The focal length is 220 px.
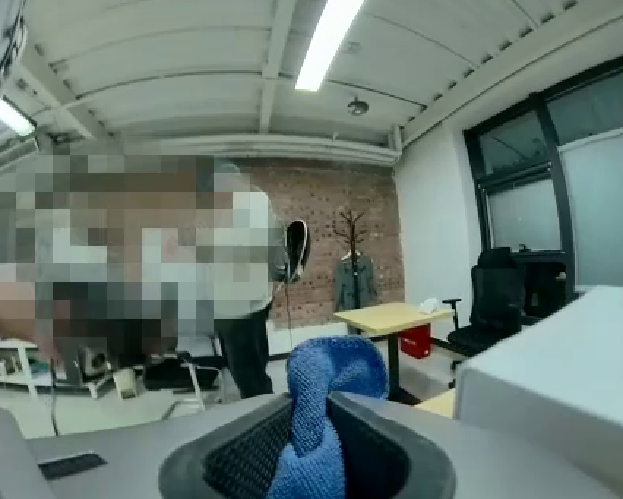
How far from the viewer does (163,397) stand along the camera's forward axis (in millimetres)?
1607

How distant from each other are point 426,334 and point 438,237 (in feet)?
3.902

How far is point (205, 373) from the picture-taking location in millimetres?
1312

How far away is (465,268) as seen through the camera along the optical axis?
2.153 metres

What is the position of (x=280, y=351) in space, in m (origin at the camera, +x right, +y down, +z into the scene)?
(-0.400, 1.276, 2.556)

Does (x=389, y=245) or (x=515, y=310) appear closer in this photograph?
(x=515, y=310)

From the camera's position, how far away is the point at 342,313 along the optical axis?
1620mm

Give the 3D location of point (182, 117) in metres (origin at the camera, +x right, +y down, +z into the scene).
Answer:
(-1.499, -1.603, 2.280)

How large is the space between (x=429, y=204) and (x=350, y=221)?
1.059m

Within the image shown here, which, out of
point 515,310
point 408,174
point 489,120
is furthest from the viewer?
point 408,174

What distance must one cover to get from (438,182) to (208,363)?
307.8 cm

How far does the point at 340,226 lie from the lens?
3.001m

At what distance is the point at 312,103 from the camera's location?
240.6 centimetres

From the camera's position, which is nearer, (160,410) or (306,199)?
(160,410)

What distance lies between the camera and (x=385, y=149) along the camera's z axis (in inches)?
111.91

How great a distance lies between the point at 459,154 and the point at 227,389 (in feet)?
11.787

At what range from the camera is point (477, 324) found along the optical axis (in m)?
1.754

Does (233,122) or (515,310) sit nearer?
(515,310)

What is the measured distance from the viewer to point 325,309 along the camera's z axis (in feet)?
9.260

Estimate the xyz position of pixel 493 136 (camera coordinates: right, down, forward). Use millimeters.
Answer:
(2111, -1408, 2106)

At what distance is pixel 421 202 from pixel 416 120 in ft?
3.582

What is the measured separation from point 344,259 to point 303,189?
1065mm

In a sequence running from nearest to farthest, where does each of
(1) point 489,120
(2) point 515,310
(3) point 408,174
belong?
(2) point 515,310, (1) point 489,120, (3) point 408,174
